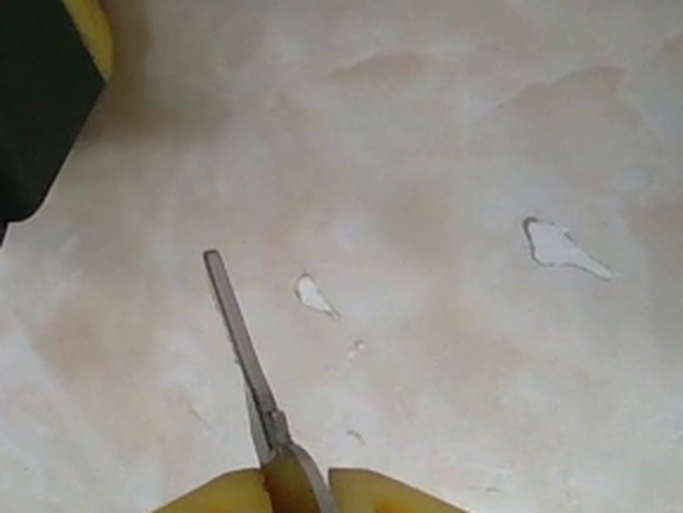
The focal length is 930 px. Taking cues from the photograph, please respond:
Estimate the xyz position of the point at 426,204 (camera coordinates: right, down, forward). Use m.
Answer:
(0.015, -0.010, 0.173)

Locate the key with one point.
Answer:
(239, 343)

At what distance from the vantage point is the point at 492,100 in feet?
0.538

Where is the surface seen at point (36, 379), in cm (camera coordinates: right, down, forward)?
(-8.0, 3.2, 24.3)

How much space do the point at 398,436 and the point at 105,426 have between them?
0.276ft

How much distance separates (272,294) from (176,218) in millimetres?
33

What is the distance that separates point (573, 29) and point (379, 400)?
0.251ft

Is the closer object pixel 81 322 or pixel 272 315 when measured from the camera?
pixel 272 315

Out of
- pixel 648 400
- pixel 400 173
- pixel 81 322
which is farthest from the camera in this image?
pixel 81 322

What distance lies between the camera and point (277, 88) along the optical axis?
0.192 m

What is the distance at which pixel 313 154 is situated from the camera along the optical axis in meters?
0.187

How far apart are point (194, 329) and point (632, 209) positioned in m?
0.100

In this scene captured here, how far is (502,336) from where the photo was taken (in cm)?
16.5

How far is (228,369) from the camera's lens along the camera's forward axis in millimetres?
203

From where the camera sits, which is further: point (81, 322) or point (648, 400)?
point (81, 322)

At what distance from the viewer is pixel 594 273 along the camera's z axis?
0.509 feet

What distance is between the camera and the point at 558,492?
0.526ft

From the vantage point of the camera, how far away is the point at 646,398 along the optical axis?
5.94 inches
